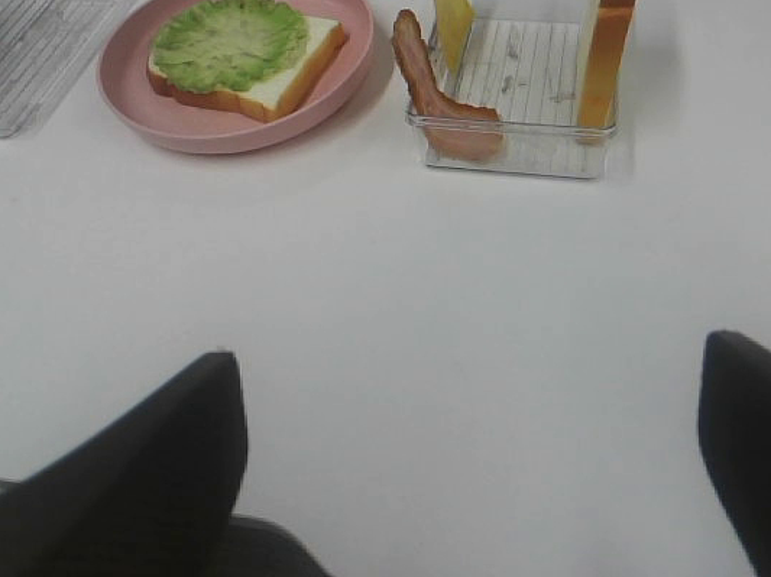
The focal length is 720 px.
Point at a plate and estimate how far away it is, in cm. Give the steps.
Location: (165, 122)
Edges: (102, 94), (372, 26)
Size in the image = √((372 − 102)² + (94 − 26)²) = 278 px
Actual size ≈ 19.9 cm
Distance = focal length × actual size ÷ size in the image = 720 × 19.9 ÷ 278 = 51.5 cm
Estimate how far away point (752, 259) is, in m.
0.43
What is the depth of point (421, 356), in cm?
39.7
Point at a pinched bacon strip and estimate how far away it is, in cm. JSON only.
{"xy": [478, 146], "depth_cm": 46.6}
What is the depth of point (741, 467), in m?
0.11
